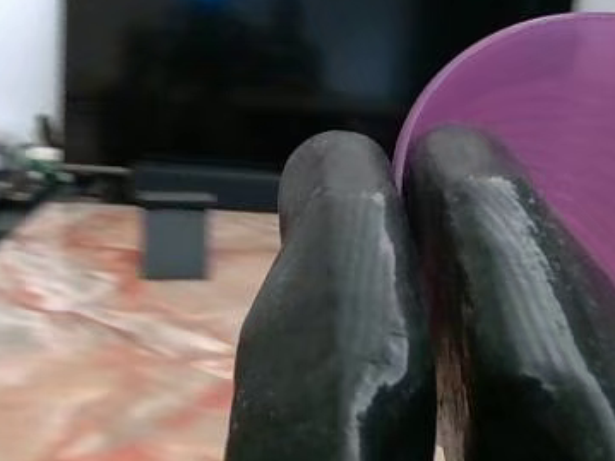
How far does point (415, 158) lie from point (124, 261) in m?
0.701

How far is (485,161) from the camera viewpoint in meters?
0.078

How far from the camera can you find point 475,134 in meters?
0.087

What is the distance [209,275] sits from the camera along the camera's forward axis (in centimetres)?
75.3

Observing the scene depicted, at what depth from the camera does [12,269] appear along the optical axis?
2.230 ft

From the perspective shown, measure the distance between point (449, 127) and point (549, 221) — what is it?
1.04 inches

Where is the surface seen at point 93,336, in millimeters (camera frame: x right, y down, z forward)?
(-172, 84, 566)

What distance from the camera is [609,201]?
0.126m

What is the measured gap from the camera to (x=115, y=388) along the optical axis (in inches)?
19.58

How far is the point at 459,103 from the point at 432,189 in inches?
1.44

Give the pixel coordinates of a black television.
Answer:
(300,17)

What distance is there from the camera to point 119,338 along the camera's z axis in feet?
1.866

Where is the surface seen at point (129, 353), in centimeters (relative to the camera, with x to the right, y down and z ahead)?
(-13.8, 9.4, 54.7)

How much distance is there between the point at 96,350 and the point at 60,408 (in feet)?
0.285

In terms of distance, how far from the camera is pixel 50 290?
644mm

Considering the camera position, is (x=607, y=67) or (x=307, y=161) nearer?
(x=307, y=161)
